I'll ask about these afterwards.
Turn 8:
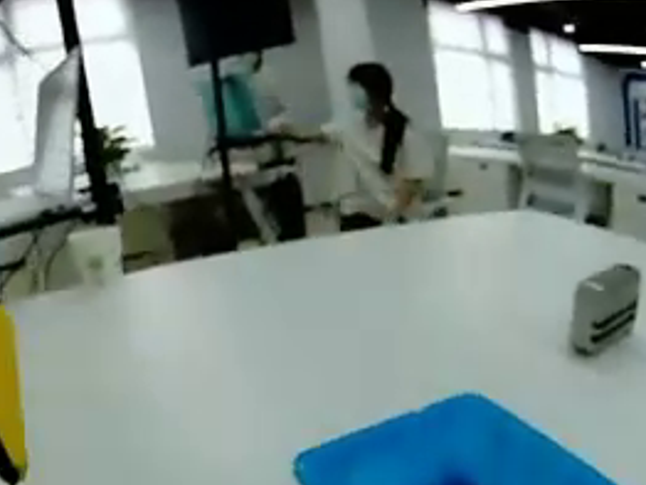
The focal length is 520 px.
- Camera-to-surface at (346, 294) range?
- It's about 60.8 cm away.
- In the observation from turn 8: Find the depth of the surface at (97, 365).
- The depth is 42.7 cm.
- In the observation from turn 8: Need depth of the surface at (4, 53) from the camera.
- It's about 352.9 cm away.
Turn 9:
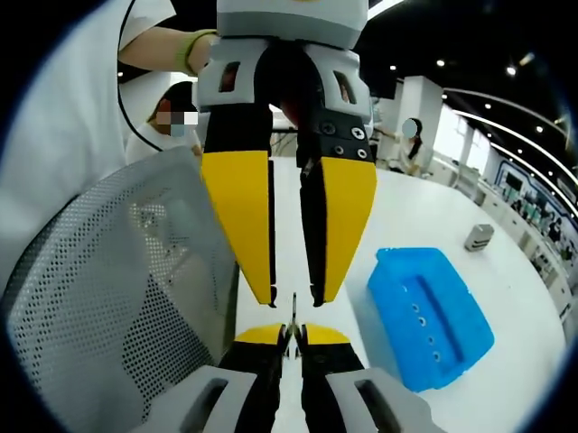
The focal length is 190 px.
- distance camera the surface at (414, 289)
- Its depth is about 21.7 cm.
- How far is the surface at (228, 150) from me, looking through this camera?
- Somewhere near 5.2 cm.
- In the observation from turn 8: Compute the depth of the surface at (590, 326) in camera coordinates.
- 43.5 cm from the camera.
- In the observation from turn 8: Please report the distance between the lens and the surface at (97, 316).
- 55.3 cm.
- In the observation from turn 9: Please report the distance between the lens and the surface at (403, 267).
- That's 22.0 cm.
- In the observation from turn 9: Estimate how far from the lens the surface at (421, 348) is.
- It's roughly 11.0 cm from the lens.
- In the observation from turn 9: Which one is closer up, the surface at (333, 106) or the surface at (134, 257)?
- The surface at (333, 106) is closer to the camera.
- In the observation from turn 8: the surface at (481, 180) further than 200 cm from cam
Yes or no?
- yes
